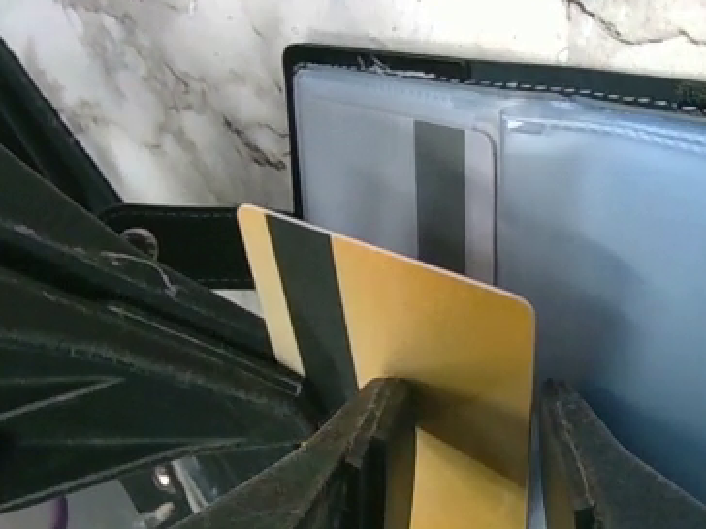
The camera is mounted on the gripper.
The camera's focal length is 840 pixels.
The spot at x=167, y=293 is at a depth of 16.5 centimeters.
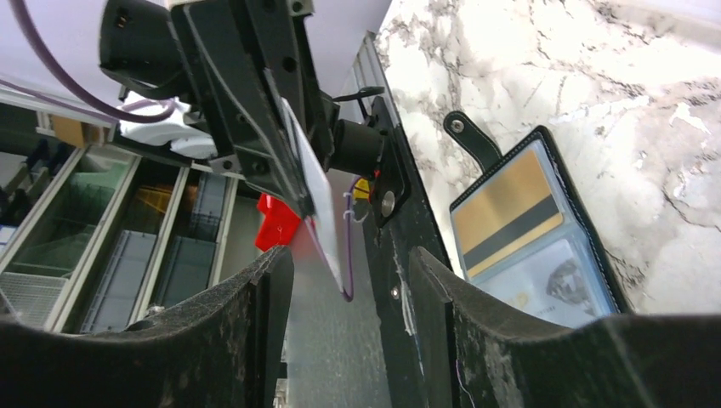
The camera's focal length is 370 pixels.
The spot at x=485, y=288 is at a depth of 24.7 centimeters.
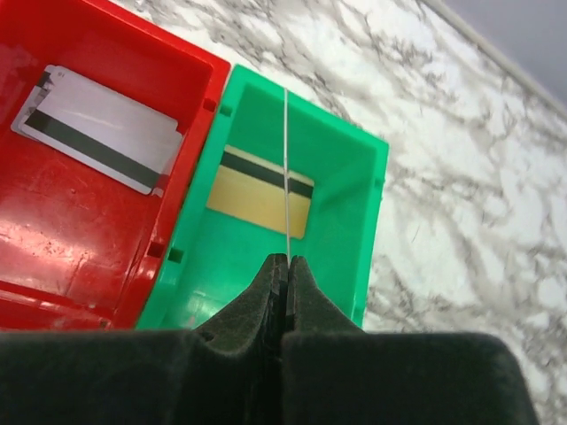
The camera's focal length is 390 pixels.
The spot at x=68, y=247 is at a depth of 24.4 centimeters.
